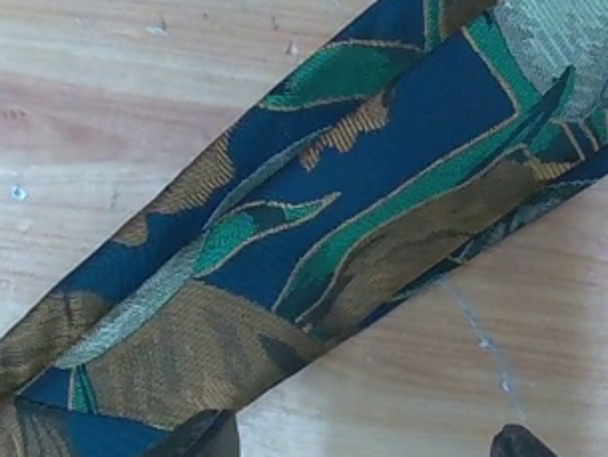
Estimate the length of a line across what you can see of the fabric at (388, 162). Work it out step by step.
Physical size ≈ 4.9 cm
Opposite edges: (319, 49), (452, 267)
Size in the image = √((452 − 319)² + (267 − 49)²) = 255 px
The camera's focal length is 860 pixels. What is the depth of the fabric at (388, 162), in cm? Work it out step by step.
Distance = focal length × physical size / size in the image = 860 × 4.9 / 255 = 16.5 cm
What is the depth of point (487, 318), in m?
0.173
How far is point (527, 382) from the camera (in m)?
0.175
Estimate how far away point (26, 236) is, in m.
0.180
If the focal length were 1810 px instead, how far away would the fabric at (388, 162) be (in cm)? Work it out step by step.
Distance = focal length × physical size / size in the image = 1810 × 4.9 / 255 = 34.8 cm
